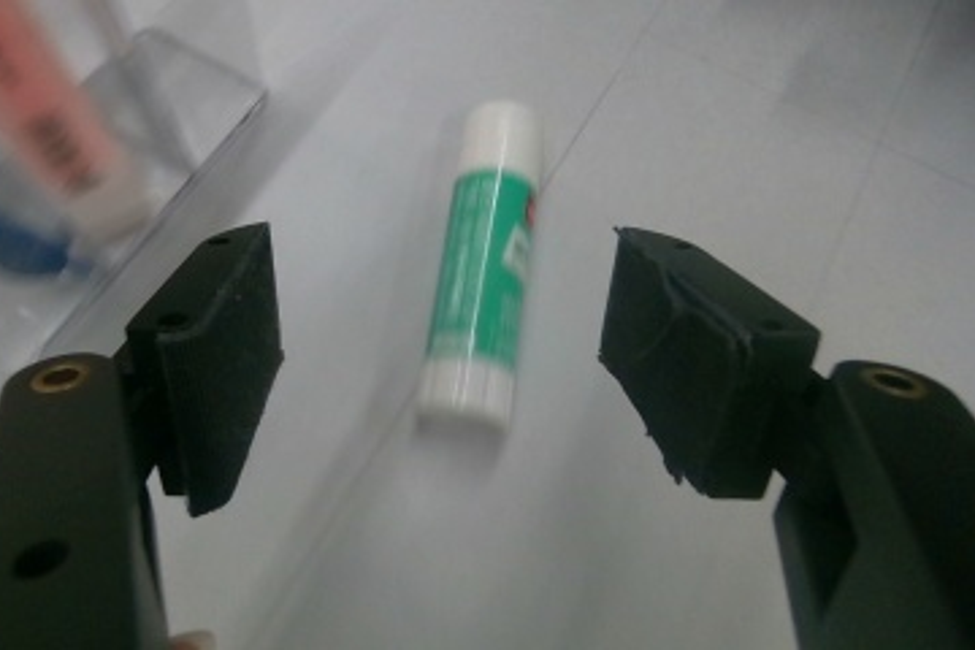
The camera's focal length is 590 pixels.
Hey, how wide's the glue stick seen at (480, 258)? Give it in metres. 0.023 metres
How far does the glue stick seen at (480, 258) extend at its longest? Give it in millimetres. 104 millimetres
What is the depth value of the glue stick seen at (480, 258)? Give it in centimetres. 15.8 centimetres
